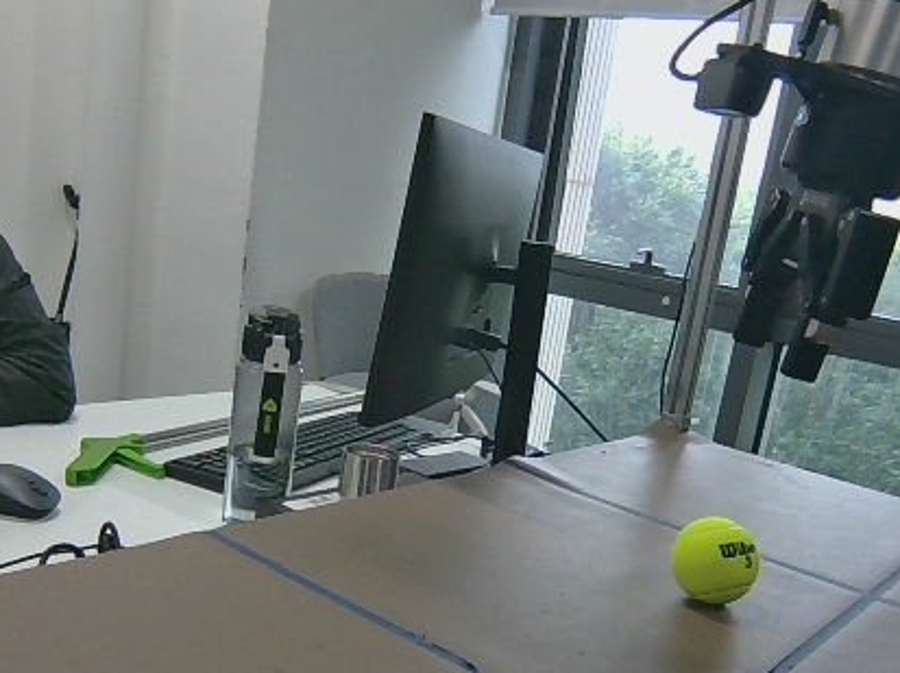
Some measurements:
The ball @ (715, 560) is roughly 2.6 in across.
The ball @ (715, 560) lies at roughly 30.2 in from the camera.
